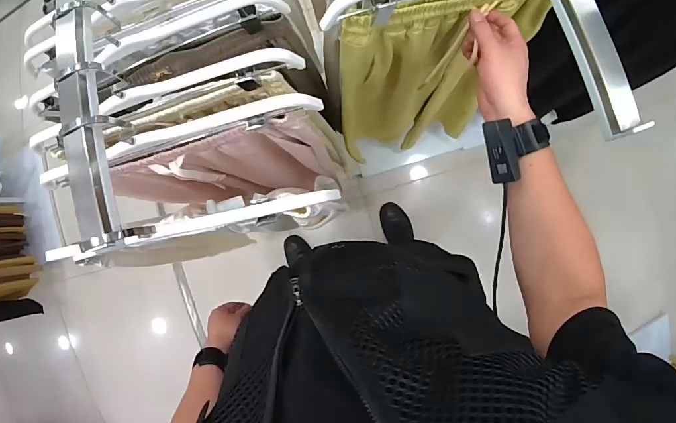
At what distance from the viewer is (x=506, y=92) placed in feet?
1.400

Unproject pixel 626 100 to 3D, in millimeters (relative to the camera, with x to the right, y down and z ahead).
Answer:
(215, -76, 238)

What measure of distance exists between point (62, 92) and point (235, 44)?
0.788 feet

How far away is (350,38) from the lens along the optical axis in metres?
0.432

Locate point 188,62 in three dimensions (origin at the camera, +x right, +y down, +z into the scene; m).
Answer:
(-0.192, -0.186, 0.467)

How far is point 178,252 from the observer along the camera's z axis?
0.674 m

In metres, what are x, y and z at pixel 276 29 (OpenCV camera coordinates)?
(-0.075, -0.216, 0.450)

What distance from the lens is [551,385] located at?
0.716ft

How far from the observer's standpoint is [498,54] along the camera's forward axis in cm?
42.5

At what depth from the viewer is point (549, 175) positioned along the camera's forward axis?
16.20 inches

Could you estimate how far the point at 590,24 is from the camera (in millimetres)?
236

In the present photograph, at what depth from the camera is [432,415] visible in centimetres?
21.8

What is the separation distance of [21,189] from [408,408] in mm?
1881

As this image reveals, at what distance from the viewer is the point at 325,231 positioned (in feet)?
5.040
